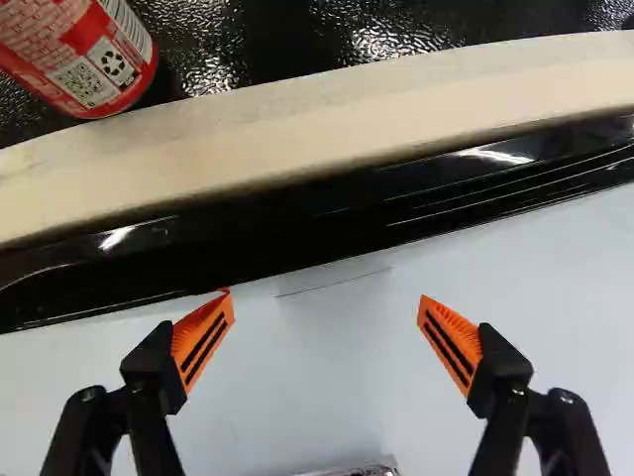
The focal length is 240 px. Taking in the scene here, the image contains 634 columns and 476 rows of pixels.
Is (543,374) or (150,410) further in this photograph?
(543,374)

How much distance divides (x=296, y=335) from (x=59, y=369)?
85.1 cm

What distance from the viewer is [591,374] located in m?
0.856

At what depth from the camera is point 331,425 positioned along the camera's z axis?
79.6 cm

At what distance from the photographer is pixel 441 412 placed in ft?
2.677

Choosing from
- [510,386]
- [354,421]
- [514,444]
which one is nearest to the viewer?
[514,444]

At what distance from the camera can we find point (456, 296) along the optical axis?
901mm

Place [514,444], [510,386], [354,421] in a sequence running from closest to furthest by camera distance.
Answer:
[514,444]
[510,386]
[354,421]

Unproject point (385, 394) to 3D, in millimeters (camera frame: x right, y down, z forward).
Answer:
(205, 508, 823)

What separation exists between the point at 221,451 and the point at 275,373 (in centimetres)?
29.6

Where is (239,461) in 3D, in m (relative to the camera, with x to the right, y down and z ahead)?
(-0.288, 0.699, 0.764)

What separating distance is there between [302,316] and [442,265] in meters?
0.570

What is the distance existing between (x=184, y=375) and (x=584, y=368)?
133.7 cm

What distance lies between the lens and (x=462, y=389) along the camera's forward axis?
128 mm

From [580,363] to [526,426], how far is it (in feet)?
3.991

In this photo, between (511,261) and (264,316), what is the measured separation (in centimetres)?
98.0

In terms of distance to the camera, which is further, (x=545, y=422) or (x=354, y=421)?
(x=354, y=421)

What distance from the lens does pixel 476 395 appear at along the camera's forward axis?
11.3cm

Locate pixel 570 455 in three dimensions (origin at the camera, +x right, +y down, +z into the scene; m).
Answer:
(0.084, 0.072, 0.077)

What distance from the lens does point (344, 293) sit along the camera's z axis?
0.885 meters

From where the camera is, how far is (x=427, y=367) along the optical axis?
2.777ft

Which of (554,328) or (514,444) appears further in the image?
(554,328)

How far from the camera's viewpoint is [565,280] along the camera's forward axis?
0.920 meters
